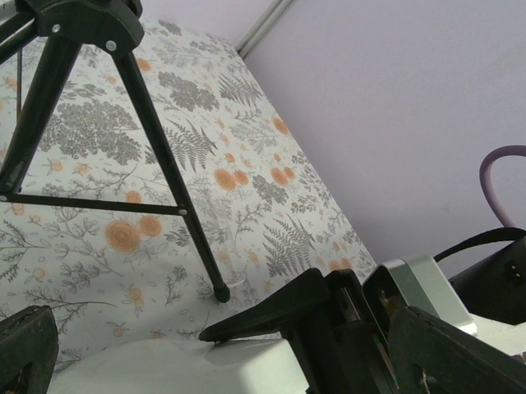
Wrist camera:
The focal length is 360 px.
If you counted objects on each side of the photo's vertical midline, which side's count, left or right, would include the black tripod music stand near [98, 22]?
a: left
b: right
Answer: a: left
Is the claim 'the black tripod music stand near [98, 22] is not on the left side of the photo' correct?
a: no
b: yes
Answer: a: no
